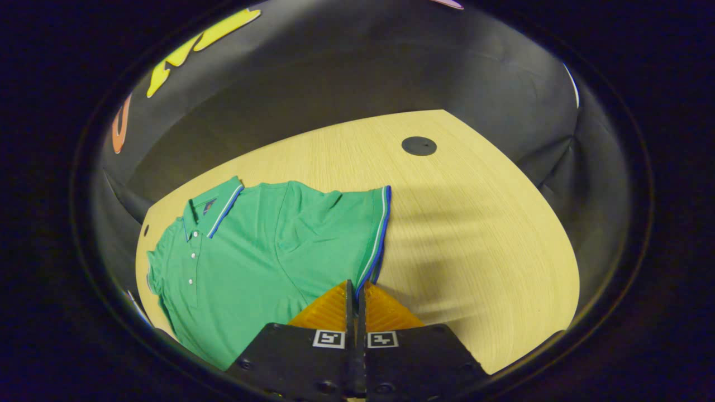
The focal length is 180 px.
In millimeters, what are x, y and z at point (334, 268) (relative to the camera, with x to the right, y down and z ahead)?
(-22, 67, 159)

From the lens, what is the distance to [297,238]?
187 millimetres

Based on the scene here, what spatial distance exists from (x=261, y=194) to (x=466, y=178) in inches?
11.23

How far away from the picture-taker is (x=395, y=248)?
0.157 metres

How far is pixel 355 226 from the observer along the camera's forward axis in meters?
0.184

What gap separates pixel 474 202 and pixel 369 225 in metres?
0.121

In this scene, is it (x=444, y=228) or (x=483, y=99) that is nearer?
(x=444, y=228)

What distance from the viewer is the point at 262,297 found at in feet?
0.470

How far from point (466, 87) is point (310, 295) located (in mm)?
488

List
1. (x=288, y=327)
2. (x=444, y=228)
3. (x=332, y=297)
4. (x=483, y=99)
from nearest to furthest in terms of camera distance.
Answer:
1. (x=288, y=327)
2. (x=332, y=297)
3. (x=444, y=228)
4. (x=483, y=99)

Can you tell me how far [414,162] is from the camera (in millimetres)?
228

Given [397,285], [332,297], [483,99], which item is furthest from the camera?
[483,99]

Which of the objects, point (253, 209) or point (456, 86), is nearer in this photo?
point (253, 209)

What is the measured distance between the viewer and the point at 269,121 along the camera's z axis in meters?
0.287

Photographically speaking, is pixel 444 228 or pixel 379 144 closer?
pixel 444 228

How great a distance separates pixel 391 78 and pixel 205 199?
1.454 ft

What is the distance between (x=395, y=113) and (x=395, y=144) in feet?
0.473

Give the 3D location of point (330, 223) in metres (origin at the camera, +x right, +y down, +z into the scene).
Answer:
(-0.031, 0.022, 0.193)

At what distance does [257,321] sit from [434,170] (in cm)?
28.6

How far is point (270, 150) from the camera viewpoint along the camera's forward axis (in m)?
0.324

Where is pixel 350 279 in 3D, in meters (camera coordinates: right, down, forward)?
(-0.007, 0.071, 0.141)

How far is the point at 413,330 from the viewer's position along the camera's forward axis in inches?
2.43

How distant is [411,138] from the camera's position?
10.50 inches
